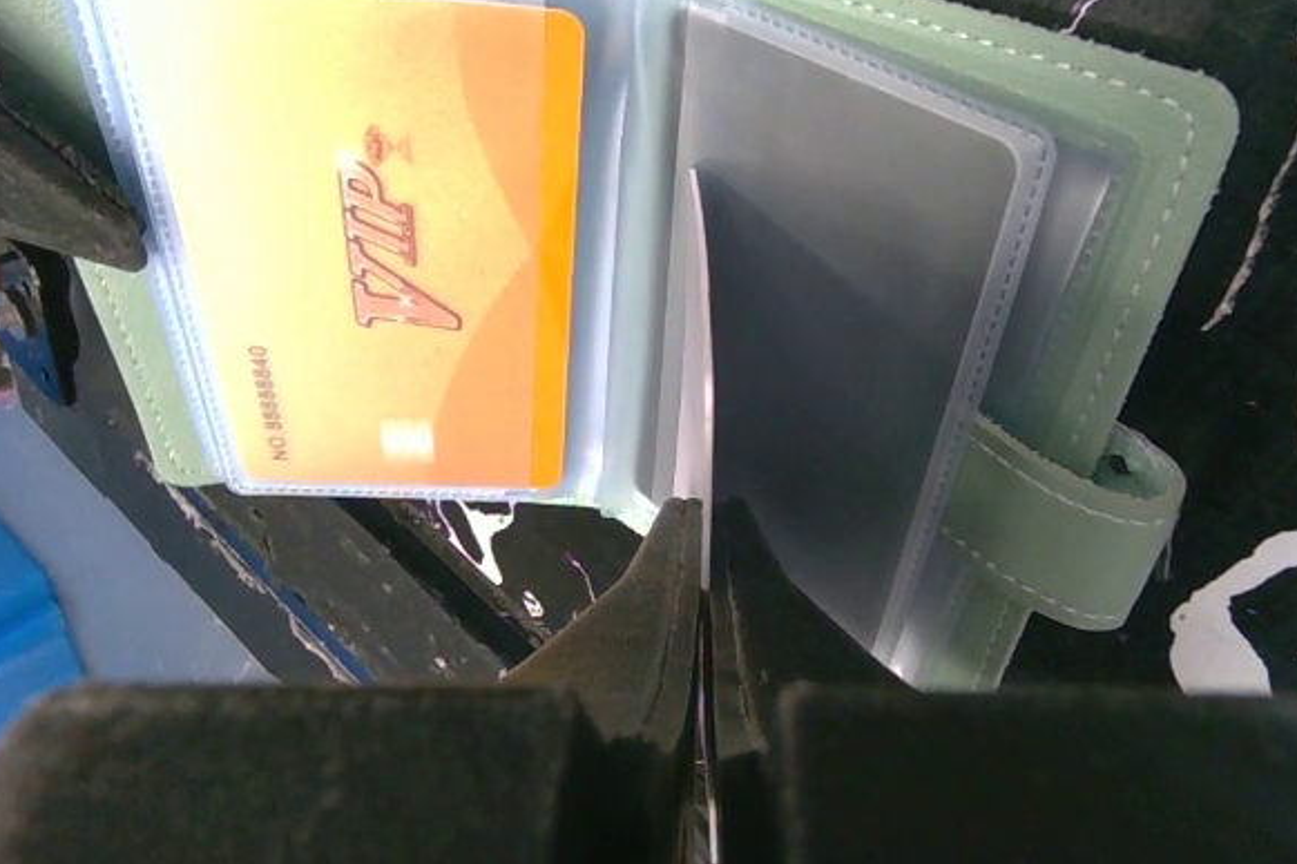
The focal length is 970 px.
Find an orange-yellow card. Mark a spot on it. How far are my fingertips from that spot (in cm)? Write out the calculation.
Where the fingertips would meet: at (708, 516), depth: about 14.9 cm
Orange-yellow card: at (360, 114), depth: about 12.7 cm
Forward = object depth - fingertip depth = 12.7 - 14.9 = -2.2 cm
Right of the fingertips: about -4.6 cm
Down from the fingertips: about -5.6 cm
Distance = sqrt(forward^2 + right^2 + down^2) = sqrt((-2.2)^2 + (-4.6)^2 + (-5.6)^2) = 7.6 cm
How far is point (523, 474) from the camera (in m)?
0.166
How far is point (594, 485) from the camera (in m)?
0.172
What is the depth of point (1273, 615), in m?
0.116
